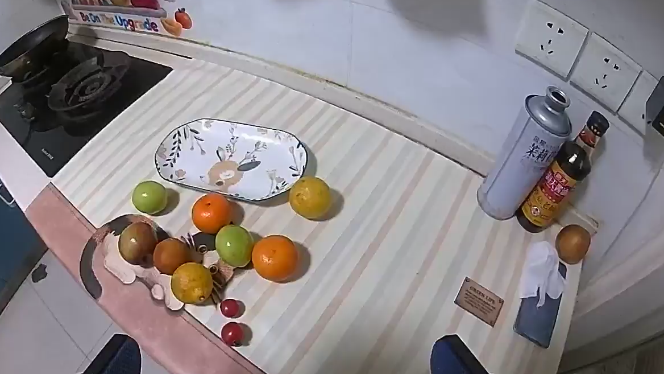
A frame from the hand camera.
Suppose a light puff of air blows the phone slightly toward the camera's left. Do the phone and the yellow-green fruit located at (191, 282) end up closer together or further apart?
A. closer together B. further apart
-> A
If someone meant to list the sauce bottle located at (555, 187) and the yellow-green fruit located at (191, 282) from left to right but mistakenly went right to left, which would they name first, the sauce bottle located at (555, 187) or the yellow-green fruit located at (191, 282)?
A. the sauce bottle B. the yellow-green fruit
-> A
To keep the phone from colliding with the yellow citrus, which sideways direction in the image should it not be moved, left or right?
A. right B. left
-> B
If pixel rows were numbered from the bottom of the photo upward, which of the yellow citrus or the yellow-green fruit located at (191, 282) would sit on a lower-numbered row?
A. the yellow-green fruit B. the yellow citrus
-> A
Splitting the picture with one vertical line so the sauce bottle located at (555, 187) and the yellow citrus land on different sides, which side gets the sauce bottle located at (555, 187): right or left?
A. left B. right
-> B
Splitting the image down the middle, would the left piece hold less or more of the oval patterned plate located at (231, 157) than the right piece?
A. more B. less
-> A
